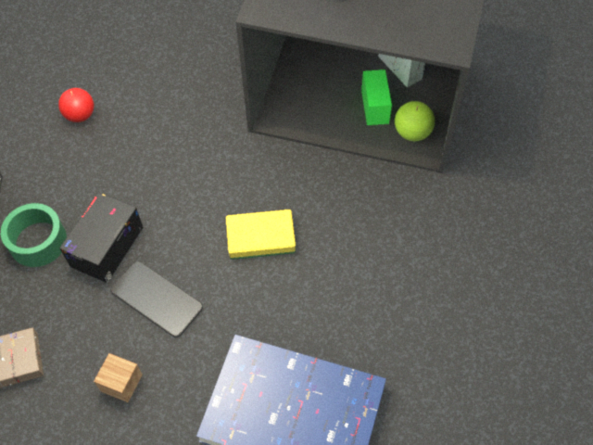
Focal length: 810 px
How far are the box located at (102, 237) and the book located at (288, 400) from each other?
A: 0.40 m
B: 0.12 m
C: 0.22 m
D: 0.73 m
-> A: 0.40 m
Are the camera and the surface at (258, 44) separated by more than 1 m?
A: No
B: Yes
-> B: Yes
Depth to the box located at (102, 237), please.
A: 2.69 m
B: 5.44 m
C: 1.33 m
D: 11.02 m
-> C: 1.33 m
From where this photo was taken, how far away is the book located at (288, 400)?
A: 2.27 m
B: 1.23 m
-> B: 1.23 m
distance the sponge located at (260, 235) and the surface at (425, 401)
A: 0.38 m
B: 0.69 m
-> A: 0.38 m
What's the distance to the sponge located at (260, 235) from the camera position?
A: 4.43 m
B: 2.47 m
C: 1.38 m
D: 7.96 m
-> C: 1.38 m
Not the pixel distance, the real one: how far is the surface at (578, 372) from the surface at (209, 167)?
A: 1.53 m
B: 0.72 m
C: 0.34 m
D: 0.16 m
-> B: 0.72 m
